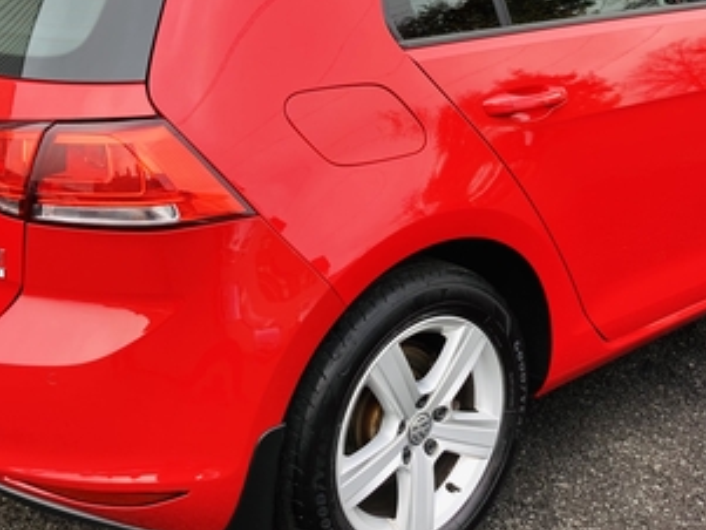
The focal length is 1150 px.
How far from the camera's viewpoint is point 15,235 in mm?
2014

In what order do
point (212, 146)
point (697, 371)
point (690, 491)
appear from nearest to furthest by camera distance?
1. point (212, 146)
2. point (690, 491)
3. point (697, 371)

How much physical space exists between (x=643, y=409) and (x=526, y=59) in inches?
48.5

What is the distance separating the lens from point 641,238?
9.11ft

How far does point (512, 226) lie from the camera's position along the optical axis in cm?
242

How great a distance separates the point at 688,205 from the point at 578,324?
45 cm

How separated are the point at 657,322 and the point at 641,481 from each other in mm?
403

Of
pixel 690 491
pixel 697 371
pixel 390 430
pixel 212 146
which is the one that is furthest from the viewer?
pixel 697 371

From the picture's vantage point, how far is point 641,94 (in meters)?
2.66

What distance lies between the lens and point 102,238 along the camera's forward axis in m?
1.97

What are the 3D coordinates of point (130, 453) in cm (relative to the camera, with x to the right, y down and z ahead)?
(-39, 33, 207)

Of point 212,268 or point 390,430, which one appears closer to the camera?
point 212,268

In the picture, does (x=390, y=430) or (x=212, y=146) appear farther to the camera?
(x=390, y=430)

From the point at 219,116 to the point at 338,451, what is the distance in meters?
0.70

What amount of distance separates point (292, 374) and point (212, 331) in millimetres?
185

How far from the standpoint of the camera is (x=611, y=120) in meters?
2.59

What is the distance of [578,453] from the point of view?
3011 mm

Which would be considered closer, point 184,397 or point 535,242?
point 184,397

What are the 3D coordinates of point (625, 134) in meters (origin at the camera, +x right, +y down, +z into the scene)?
(0.63, -0.30, 2.63)

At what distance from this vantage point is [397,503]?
249 centimetres

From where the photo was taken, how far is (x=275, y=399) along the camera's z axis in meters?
2.10

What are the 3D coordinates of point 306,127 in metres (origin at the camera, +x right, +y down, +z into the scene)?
(-0.08, -0.25, 2.07)

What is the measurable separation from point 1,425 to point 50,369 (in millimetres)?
167
